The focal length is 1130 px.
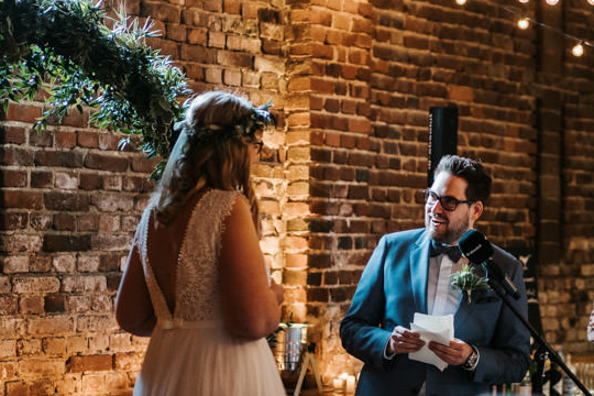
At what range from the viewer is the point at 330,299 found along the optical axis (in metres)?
5.29

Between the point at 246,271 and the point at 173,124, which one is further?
the point at 173,124

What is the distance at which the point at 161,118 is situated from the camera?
3901 millimetres

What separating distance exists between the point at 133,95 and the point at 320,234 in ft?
5.35

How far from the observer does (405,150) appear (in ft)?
19.2

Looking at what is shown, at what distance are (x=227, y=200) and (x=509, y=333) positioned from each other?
4.12ft

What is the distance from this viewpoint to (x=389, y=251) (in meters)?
3.88

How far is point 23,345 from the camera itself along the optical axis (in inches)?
168

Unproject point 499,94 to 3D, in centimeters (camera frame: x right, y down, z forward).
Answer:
(118, -61, 654)

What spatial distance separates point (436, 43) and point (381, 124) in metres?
0.68

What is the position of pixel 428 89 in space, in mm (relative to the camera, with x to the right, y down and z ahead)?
(706, -582, 6058)

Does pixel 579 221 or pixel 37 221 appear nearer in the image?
pixel 37 221

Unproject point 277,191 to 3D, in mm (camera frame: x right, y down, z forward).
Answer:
(-88, -28, 5281)

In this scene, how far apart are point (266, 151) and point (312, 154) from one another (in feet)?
0.71

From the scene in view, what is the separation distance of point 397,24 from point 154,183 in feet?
6.20

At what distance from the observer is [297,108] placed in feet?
17.4

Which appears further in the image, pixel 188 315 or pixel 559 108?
pixel 559 108

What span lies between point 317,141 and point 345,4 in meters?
0.69

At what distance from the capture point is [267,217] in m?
5.23

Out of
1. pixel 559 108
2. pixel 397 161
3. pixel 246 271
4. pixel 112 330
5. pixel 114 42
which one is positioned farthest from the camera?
pixel 559 108

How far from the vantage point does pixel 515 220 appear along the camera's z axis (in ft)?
21.8

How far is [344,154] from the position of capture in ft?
17.7

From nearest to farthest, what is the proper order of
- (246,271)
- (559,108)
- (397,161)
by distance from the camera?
(246,271)
(397,161)
(559,108)
